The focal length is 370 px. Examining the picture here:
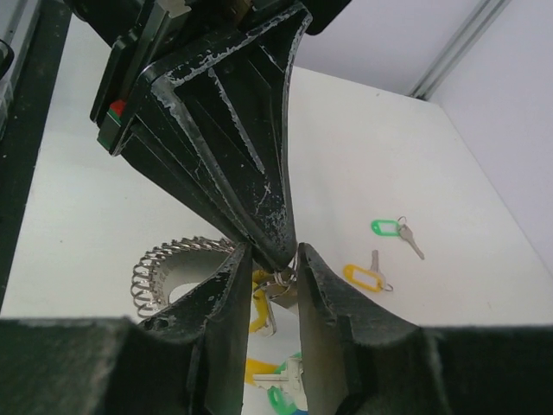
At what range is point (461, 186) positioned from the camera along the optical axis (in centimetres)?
62.8

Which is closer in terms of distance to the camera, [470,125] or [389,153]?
[389,153]

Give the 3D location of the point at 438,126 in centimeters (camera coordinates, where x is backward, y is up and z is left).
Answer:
(-73.2, 16.0, -32.1)

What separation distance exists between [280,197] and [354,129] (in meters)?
0.482

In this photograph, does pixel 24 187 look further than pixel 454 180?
No

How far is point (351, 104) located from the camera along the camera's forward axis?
25.54 inches

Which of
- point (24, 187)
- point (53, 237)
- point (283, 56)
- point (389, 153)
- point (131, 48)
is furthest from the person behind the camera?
point (389, 153)

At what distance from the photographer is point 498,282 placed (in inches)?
20.13

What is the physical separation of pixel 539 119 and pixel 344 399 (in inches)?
28.11

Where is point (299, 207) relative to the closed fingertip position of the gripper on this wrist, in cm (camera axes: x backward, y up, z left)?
(-30.0, 1.8, -2.9)

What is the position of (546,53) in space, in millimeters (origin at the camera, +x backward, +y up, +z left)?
(-601, 253, -444)

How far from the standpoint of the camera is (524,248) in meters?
0.589

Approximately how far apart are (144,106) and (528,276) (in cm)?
61.1

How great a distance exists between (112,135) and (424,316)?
39.1 centimetres

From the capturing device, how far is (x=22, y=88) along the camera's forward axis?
0.406m

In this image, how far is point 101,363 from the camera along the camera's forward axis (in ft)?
0.104

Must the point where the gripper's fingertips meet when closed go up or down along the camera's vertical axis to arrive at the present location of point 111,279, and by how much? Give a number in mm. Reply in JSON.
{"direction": "down", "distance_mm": 44}

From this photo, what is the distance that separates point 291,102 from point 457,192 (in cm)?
31.0

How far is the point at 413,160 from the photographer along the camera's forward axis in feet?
2.027

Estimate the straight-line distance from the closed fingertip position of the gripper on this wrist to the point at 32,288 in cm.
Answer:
23.6

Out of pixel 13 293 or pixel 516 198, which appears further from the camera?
pixel 516 198

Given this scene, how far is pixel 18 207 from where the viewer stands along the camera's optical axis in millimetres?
327

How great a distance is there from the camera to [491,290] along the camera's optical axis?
496 millimetres

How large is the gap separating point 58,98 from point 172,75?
0.361 meters

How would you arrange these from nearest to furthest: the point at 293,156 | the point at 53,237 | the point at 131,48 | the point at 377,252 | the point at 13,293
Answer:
the point at 131,48, the point at 13,293, the point at 53,237, the point at 377,252, the point at 293,156

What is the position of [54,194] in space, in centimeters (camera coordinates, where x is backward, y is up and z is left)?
(-33.9, 1.1, 20.2)

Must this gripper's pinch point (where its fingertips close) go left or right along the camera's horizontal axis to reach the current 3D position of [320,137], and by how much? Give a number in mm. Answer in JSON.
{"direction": "right", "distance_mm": 67}
